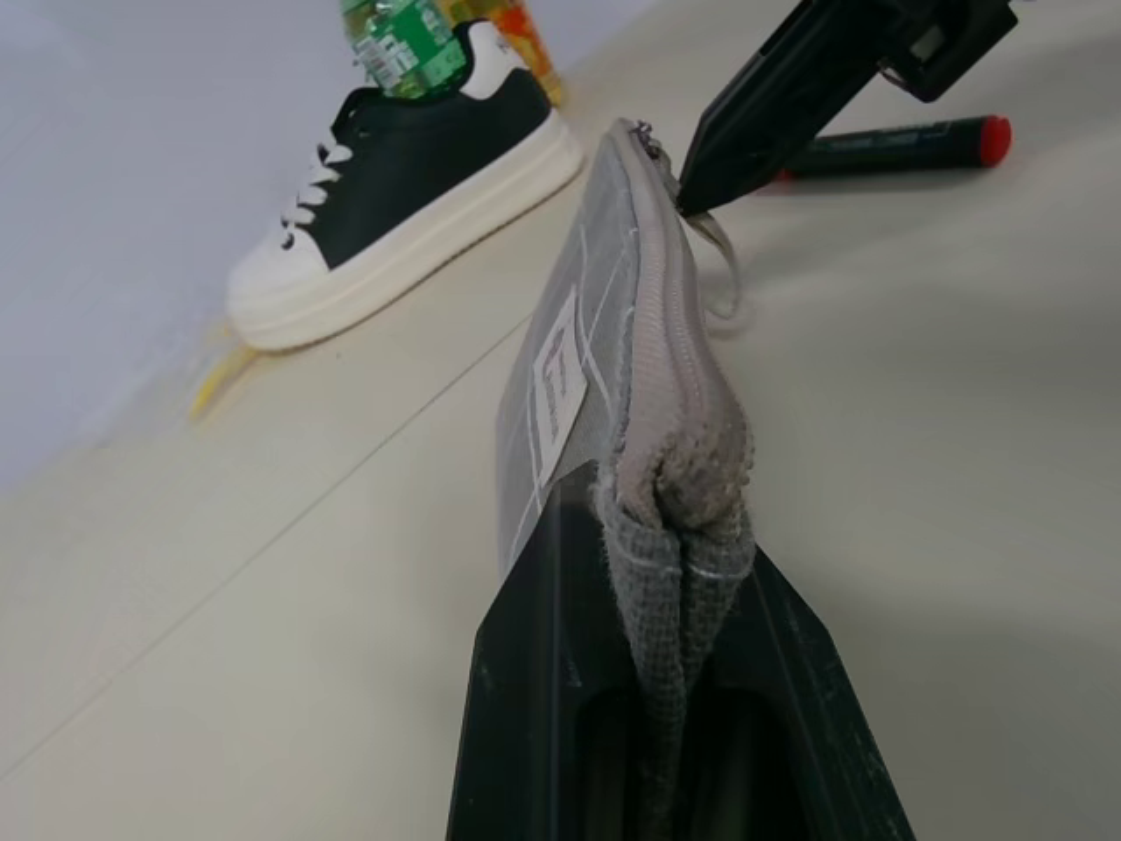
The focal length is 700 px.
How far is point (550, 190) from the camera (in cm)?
45.2
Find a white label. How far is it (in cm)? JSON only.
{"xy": [557, 375], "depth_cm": 14.0}
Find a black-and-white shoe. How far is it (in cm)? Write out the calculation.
Pixel: (403, 219)
Edges: (229, 292), (537, 85)
Size in the image = √((537 - 229)² + (292 - 85)²) = 371 px
Real size ≈ 24.1 cm
Depth = focal length × real size / size in the image = 700 × 24.1 / 371 = 45.5 cm
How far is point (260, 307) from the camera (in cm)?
44.4
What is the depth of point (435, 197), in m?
0.432
